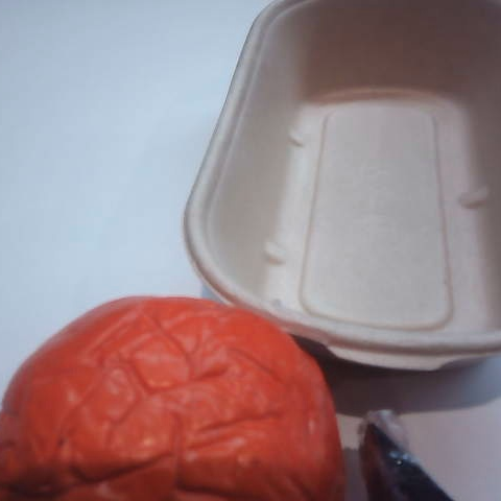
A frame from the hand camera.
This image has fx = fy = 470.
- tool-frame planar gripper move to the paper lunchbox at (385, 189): Right 7.3 centimeters, then up 0.0 centimeters.
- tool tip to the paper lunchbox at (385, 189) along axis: 11.9 centimeters.
